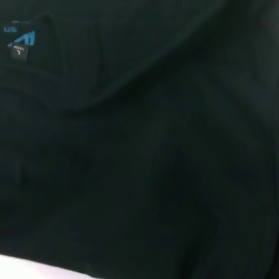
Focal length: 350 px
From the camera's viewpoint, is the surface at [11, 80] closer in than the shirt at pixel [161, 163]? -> no
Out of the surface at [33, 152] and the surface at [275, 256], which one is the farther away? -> surface at [33, 152]
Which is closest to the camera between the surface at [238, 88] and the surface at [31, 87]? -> surface at [238, 88]
